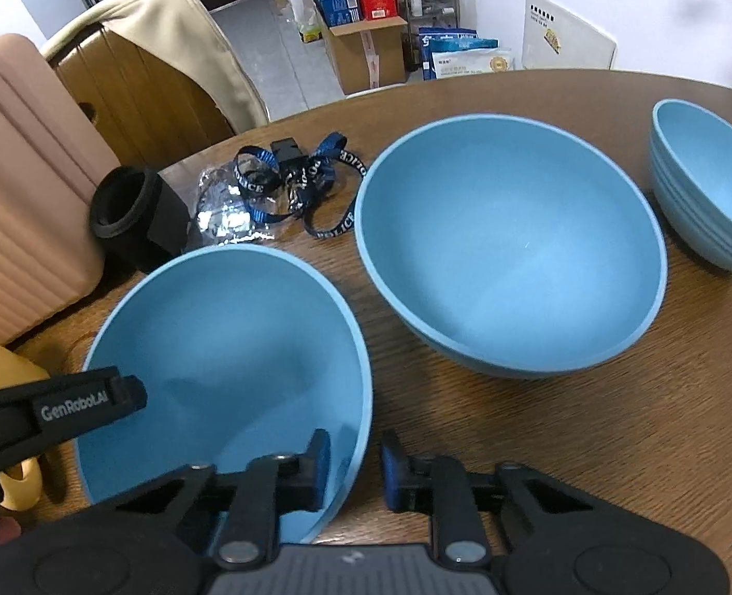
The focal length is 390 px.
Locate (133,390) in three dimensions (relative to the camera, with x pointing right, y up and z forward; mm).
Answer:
(-90, -34, 126)

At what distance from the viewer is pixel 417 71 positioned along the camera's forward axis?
64.57 inches

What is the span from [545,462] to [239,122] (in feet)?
1.663

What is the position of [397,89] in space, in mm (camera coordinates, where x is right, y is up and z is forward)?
(32, 210, 345)

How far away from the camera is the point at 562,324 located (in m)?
0.198

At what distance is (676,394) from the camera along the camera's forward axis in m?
0.175

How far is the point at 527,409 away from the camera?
0.619ft

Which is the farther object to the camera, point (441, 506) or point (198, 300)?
point (198, 300)

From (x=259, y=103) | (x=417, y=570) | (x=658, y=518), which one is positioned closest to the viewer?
(x=417, y=570)

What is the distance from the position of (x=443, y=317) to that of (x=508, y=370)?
8.1cm

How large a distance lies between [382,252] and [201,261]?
0.090 metres

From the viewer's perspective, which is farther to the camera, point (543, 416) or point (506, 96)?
point (506, 96)

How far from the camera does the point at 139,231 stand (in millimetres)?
234

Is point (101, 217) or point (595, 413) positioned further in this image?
point (101, 217)

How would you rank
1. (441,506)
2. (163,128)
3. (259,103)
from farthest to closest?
(259,103) > (163,128) > (441,506)

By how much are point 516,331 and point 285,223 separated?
172 millimetres

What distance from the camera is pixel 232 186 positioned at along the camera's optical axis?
29.2 centimetres

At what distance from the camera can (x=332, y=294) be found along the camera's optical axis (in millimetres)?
152

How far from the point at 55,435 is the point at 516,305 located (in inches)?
9.04

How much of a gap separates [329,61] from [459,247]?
2129 millimetres

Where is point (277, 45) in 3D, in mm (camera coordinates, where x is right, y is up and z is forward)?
(-570, 1735, 2158)

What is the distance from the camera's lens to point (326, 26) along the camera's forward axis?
1342 millimetres

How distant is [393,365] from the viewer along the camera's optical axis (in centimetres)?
21.2
